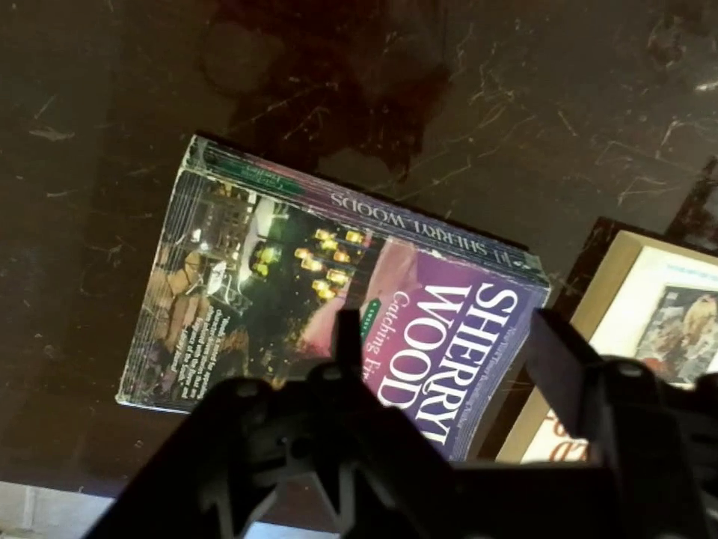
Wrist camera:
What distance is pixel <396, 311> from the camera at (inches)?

Close to 9.2 inches.

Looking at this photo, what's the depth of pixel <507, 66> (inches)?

The depth is 9.1 inches.

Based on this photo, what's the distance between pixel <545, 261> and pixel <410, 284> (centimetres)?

That's roughly 8.3 centimetres.

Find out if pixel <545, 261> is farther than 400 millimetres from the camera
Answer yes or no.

no

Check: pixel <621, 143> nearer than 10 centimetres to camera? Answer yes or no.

no

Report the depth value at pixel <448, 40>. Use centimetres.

That's 22.4 centimetres.

